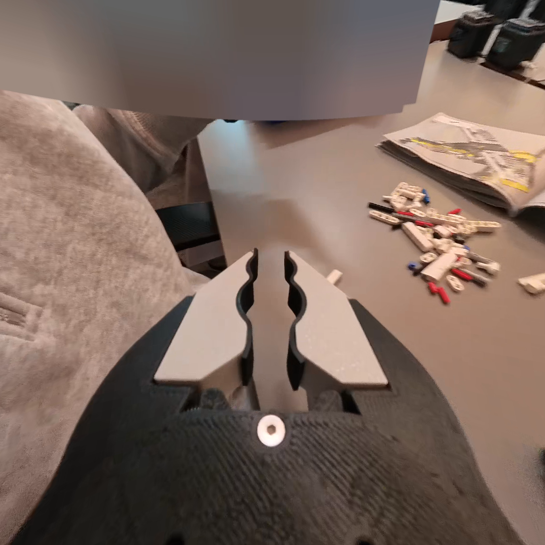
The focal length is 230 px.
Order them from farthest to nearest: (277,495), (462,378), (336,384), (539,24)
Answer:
(539,24)
(462,378)
(336,384)
(277,495)

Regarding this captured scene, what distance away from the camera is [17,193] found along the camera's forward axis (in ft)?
0.411

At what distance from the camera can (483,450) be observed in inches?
5.94

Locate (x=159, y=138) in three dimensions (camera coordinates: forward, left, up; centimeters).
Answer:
(27.5, 13.6, 16.1)

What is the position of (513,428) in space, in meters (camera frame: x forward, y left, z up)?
(0.155, -0.163, -0.106)

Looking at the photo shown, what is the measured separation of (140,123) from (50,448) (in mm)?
295

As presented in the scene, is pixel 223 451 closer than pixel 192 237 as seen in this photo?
Yes

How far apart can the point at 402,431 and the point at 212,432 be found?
0.043m

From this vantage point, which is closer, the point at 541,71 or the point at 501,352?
the point at 501,352

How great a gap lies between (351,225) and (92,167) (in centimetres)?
24.7

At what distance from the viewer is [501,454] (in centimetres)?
14.9

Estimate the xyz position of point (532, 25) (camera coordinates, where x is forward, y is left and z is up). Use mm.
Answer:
(393, -447, 424)

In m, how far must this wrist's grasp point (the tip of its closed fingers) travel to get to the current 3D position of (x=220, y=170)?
0.262

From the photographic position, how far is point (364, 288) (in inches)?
8.79

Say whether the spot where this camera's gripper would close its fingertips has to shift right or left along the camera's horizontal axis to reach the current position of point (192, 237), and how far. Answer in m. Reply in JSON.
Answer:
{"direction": "left", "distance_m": 0.118}

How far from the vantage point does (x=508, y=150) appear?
0.281 metres

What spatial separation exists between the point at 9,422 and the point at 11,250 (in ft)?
0.262

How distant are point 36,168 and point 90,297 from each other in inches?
3.29

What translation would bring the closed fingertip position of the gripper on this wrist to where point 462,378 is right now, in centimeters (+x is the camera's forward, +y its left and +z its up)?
(2.2, -14.5, -9.5)

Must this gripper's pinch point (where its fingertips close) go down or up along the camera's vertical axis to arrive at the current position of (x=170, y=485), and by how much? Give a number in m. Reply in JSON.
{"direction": "down", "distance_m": 0.054}

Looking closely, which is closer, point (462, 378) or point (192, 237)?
point (462, 378)

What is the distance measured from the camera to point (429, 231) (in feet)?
0.801

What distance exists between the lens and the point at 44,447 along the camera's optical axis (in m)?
0.110

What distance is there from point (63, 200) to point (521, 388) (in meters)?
0.340

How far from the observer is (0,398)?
9.7cm

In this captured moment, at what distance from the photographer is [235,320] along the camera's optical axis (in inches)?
3.27

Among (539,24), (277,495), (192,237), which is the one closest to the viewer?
(277,495)
